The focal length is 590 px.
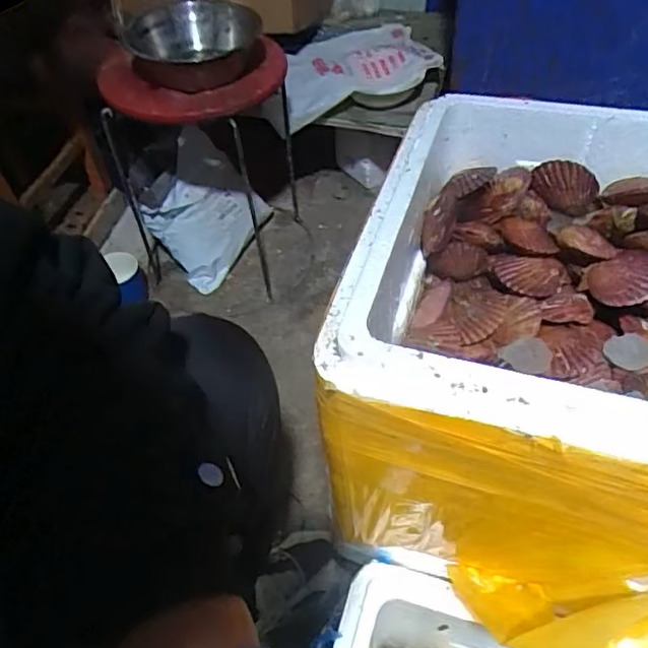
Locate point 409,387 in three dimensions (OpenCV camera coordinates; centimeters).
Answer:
(5.4, 4.0, 37.1)

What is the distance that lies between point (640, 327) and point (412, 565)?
31.8 cm

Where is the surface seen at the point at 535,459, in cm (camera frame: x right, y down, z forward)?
(13.0, 8.3, 36.1)

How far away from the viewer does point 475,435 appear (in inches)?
14.46

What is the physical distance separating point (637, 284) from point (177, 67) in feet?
2.34

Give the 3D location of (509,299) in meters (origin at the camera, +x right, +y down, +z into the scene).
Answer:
(0.182, -0.024, 0.577)

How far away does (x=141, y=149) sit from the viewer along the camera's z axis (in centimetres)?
129.1

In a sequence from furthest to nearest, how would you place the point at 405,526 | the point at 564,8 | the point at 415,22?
the point at 415,22 > the point at 564,8 > the point at 405,526

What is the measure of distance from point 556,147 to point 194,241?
821 millimetres

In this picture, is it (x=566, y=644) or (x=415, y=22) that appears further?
(x=415, y=22)

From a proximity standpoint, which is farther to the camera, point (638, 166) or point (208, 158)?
point (208, 158)

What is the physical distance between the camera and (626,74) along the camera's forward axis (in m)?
1.26

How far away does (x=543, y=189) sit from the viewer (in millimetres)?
600

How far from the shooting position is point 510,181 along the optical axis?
58.6 cm

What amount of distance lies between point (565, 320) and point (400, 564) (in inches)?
11.47

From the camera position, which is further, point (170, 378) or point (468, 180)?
point (468, 180)

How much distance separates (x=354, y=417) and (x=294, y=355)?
2.482 feet

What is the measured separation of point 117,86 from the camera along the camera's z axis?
3.187 feet

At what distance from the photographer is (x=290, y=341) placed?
117.2 cm

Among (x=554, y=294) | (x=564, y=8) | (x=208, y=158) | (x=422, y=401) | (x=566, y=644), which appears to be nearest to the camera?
(x=422, y=401)

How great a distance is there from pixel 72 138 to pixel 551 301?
121.6cm

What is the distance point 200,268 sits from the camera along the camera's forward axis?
1248 millimetres

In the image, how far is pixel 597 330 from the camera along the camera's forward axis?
0.56 m
